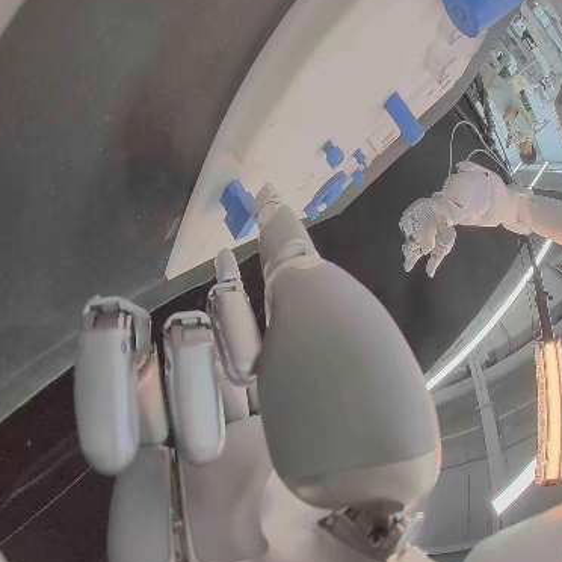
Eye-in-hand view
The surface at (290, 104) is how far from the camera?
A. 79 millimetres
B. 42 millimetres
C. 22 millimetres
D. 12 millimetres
A
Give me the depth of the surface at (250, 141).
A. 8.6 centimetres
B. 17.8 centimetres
A
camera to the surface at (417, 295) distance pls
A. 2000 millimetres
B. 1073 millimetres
B
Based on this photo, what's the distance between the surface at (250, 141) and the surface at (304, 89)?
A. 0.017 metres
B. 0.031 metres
B
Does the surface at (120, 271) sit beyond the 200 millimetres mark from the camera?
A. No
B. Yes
A
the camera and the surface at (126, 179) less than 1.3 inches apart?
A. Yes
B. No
B
